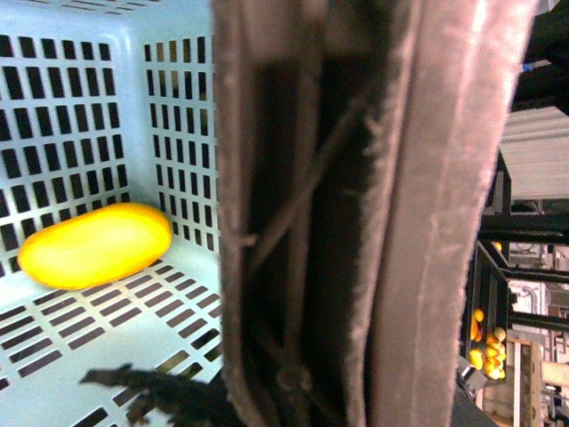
the mango at (92,245) z distance from camera = 26.9 centimeters
point (124,59) z distance from camera = 28.5 centimeters
point (153,250) z distance from camera = 29.9 centimeters
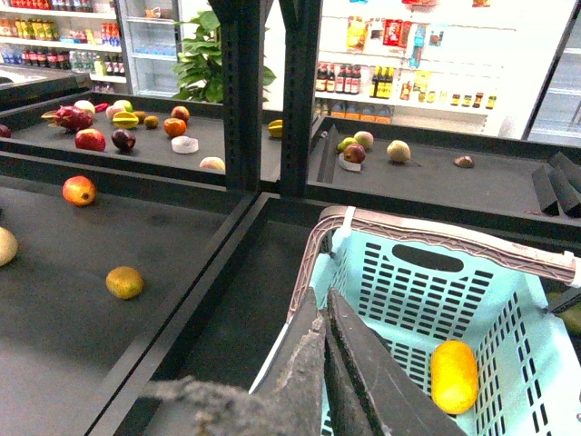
the mango at (453,374) z distance from camera = 50.9 centimeters
point (512,390) z distance from camera = 42.6 centimeters
the basket at (508,301) z distance from camera = 51.4 centimeters
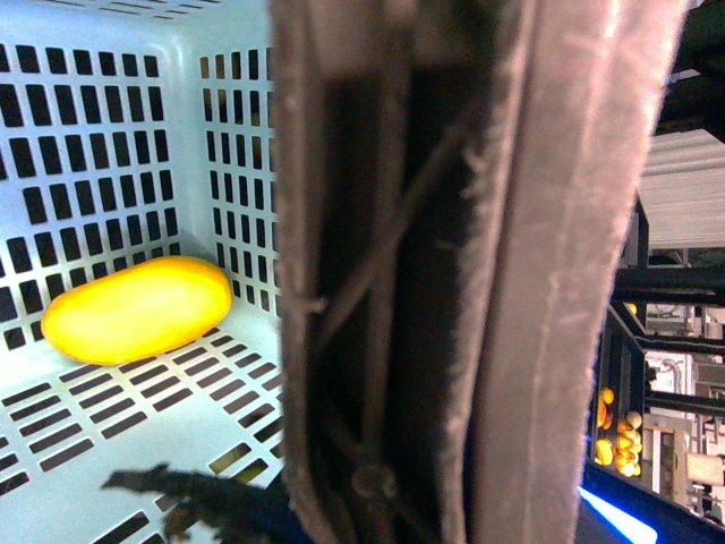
the mango at (137,309) z distance from camera = 27.6 centimeters
point (52,234) z distance from camera = 26.7 centimeters
point (93,163) z distance from camera = 27.0 centimeters
